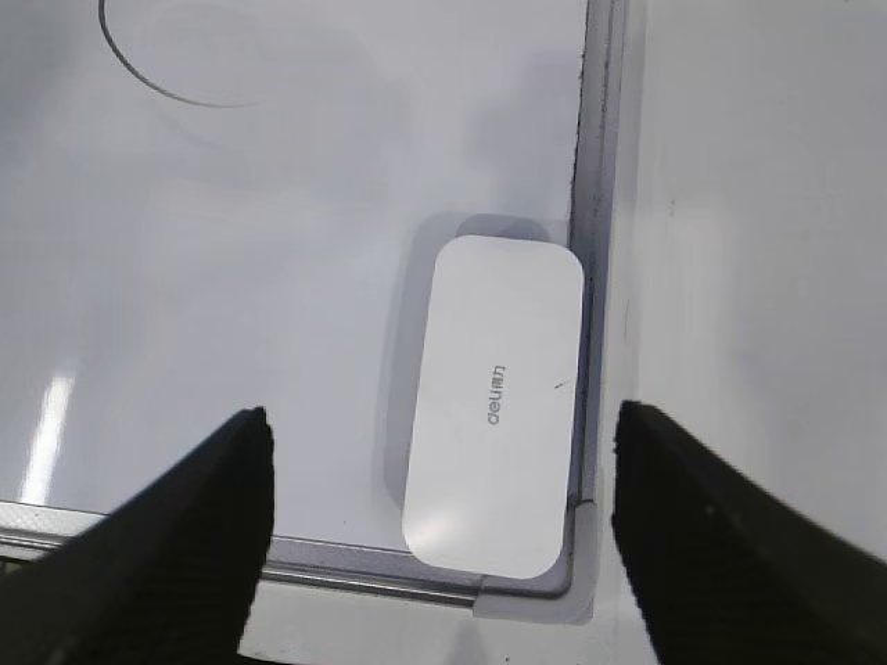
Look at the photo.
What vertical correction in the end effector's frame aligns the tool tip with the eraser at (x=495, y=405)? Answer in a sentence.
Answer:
The gripper's vertical error to the eraser at (x=495, y=405), expressed in its own frame, is 0.069 metres down.
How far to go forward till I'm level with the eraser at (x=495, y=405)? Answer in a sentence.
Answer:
Along the gripper's pointing direction, the eraser at (x=495, y=405) lies ahead of the fingertips by 0.121 metres.
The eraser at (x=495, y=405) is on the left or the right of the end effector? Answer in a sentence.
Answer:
The eraser at (x=495, y=405) is positioned to the gripper's right.
